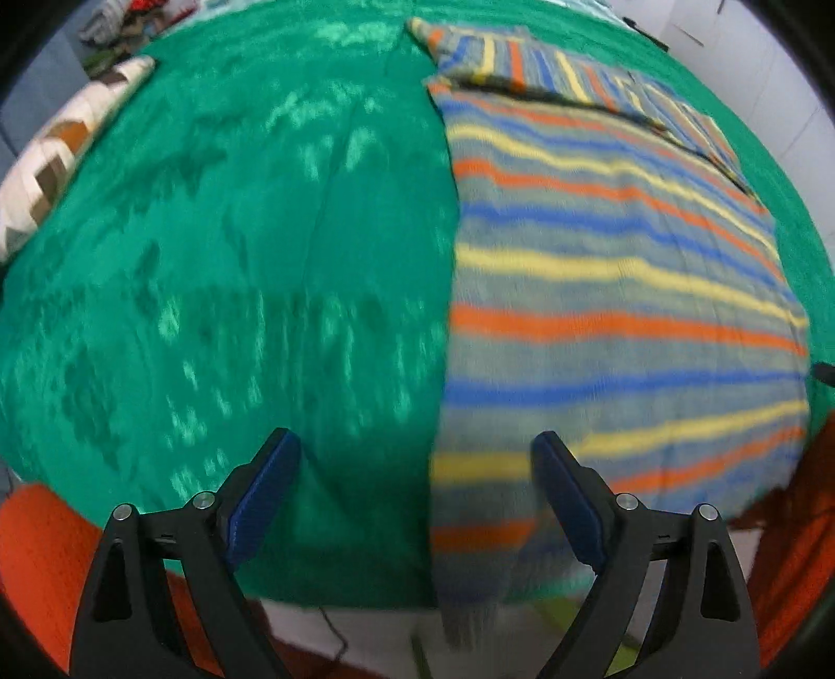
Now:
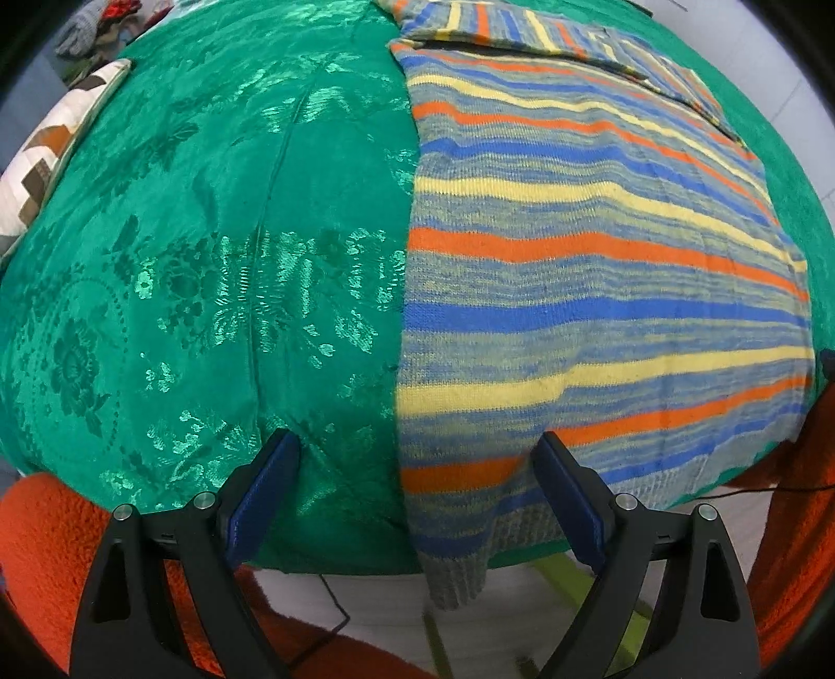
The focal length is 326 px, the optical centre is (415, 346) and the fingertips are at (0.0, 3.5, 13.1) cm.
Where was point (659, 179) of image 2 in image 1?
[680, 251]
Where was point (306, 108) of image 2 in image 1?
[346, 154]
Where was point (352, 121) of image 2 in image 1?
[392, 174]
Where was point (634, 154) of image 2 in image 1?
[660, 224]
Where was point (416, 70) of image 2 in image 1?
[456, 120]
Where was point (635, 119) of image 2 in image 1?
[661, 183]
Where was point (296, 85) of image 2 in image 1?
[333, 122]
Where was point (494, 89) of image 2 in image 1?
[531, 146]
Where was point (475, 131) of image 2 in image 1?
[513, 194]
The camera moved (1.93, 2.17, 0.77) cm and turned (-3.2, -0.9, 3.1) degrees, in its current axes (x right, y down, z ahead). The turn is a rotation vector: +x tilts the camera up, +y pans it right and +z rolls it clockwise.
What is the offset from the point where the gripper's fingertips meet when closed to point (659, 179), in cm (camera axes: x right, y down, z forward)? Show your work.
Same point in image 1: (680, 251)
Lens distortion: too large to triangulate
Estimated depth ~ 13.8 cm
Right of the camera ~ 15.0 cm
Down from the camera ~ -10.3 cm
Offset = (right, down, depth) - fingertips = (15.0, -10.3, 13.8) - (0.0, 3.5, 13.1) = (15.0, -13.8, 0.7) cm
Between the fingers? no
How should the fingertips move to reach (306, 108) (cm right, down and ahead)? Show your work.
Same point in image 1: (346, 154)
Lens distortion: too large to triangulate
Estimated depth ~ 13.9 cm
Right of the camera ~ -6.2 cm
Down from the camera ~ -13.4 cm
Offset = (right, down, depth) - fingertips = (-6.2, -13.4, 13.9) - (0.0, 3.5, 13.1) = (-6.2, -16.9, 0.8) cm
Between the fingers? no
